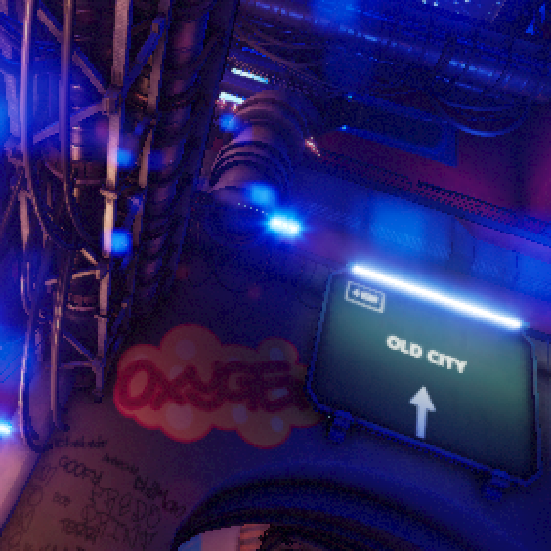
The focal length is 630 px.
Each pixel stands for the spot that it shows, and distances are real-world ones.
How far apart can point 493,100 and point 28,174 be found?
45851mm

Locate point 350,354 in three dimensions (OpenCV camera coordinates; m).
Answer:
(2.39, 2.49, 22.98)

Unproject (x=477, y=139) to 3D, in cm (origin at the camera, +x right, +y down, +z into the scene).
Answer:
(1472, -1055, 4837)

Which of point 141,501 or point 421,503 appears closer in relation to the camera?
point 141,501

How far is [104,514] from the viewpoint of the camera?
1888cm

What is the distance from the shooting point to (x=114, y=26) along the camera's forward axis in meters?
8.85

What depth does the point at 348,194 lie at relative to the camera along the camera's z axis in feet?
97.8

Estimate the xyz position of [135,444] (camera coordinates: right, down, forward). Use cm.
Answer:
(-448, 507, 2008)

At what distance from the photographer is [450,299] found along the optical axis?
80.6 ft

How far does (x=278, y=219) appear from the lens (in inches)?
734

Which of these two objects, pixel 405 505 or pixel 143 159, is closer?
pixel 143 159

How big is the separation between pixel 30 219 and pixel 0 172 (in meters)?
5.79

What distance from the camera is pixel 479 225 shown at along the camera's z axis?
31.6 meters

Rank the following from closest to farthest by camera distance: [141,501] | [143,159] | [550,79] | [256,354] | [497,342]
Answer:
[143,159] → [141,501] → [256,354] → [497,342] → [550,79]

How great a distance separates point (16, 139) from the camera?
10707mm

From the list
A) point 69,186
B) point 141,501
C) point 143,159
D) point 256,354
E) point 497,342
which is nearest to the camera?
point 69,186

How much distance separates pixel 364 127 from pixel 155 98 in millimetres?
36272

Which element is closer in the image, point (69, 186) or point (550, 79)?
point (69, 186)

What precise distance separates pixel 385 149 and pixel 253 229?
26.2 meters

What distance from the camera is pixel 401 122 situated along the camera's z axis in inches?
1883

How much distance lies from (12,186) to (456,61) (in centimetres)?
3968

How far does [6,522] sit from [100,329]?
5.64 metres

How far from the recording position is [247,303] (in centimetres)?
2370
